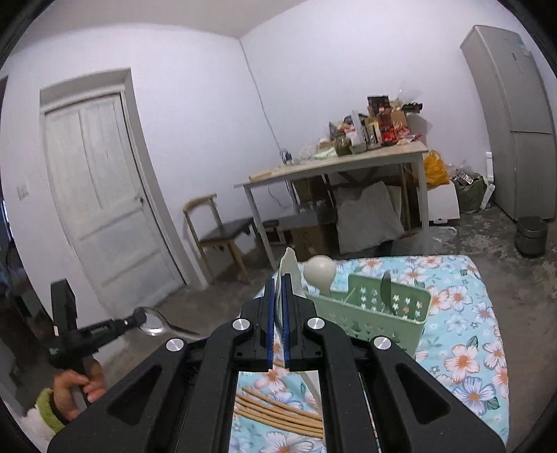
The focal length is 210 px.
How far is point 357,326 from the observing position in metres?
0.250

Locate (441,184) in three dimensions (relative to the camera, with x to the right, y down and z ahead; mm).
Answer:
(1387, -386, 1374)

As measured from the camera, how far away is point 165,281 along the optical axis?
1722mm

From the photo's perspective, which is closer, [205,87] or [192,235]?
[192,235]

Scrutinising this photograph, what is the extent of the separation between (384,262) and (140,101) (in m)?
1.947

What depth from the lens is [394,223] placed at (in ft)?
4.695

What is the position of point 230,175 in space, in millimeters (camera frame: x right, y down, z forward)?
(-442, -543, 2037)

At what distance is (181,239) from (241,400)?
1540 mm

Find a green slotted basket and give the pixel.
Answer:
(383,314)

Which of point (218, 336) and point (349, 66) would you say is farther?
point (349, 66)

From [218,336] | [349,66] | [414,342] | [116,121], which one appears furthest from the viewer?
[349,66]

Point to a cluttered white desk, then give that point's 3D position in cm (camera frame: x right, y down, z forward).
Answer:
(334, 164), at (29.8, -33.5, 102.3)

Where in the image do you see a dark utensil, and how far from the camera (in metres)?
(386, 286), 0.242 metres

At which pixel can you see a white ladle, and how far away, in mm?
(320, 270), 348 mm

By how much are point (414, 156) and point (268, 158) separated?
1.951 m

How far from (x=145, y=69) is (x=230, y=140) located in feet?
3.897

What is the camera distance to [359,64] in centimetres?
160.6

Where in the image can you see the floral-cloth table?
[470,348]

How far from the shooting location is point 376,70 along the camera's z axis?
5.053ft

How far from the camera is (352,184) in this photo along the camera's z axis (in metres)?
1.895

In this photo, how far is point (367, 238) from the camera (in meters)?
1.500

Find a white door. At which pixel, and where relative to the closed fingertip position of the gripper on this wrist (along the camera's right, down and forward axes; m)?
(101,195), offset (-1.391, -0.315, 1.145)

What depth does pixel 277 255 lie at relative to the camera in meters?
1.897
